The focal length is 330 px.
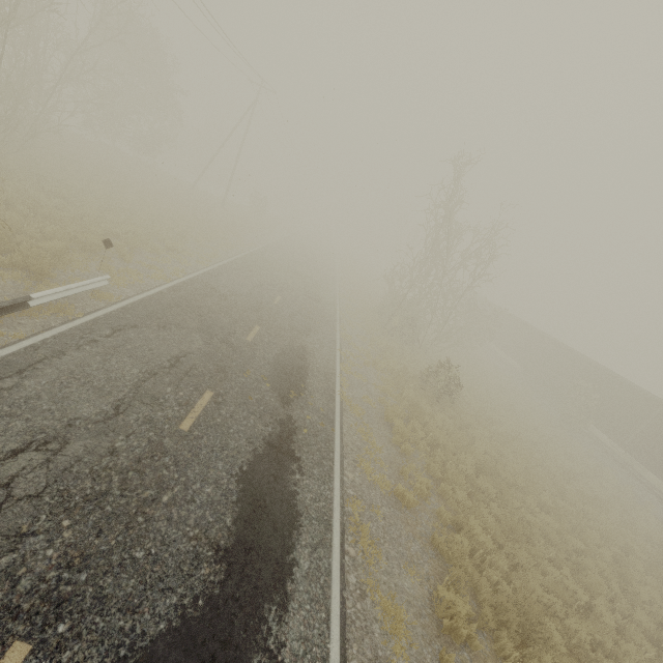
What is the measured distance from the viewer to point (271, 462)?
283 inches

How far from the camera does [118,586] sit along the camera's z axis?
410 cm

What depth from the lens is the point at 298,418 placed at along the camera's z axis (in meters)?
9.15

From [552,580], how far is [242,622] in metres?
8.40

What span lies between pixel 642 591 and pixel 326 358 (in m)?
12.3

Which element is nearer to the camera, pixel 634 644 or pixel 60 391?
pixel 60 391

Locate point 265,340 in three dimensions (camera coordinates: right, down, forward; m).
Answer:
(-2.42, 0.32, 12.21)

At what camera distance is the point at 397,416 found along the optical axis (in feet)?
38.7

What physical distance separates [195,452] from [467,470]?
9268mm

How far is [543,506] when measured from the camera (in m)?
12.2

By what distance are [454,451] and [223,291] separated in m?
11.4

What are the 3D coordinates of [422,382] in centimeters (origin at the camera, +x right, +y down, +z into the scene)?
(493, 279, 1802)

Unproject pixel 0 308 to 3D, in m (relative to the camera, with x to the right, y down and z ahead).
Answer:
(-6.26, -0.44, 6.27)

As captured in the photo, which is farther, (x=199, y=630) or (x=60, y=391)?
(x=60, y=391)

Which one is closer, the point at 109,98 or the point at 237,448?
the point at 237,448

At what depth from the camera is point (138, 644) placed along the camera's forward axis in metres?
3.75

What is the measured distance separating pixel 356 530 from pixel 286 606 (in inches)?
97.0

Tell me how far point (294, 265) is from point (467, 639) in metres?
24.1

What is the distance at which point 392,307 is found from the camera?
25375mm

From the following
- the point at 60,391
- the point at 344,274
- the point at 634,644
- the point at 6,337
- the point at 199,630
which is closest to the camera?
the point at 199,630

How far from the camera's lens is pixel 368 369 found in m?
15.8

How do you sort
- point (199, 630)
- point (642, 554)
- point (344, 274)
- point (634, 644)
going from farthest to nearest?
point (344, 274), point (642, 554), point (634, 644), point (199, 630)

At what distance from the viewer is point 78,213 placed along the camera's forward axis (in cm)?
1410
